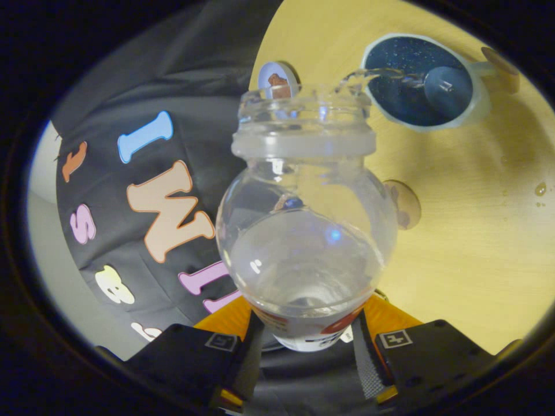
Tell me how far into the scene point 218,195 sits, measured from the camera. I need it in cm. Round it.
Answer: Measured from the camera, point 218,195 is 66 cm away.
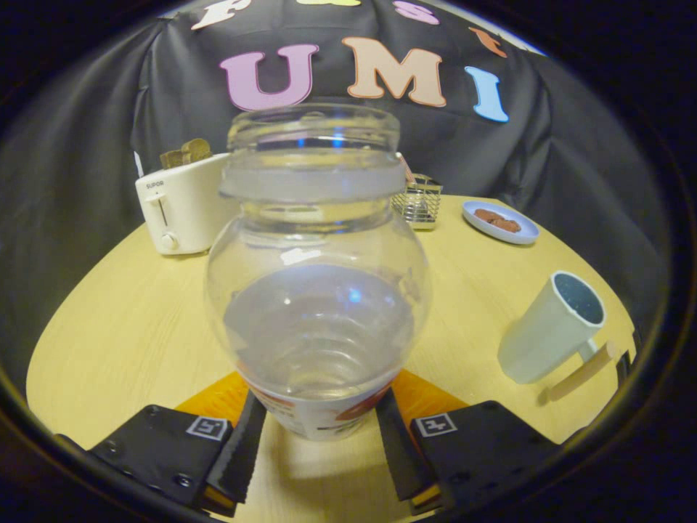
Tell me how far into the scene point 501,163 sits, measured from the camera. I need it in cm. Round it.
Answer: Measured from the camera, point 501,163 is 68 cm away.
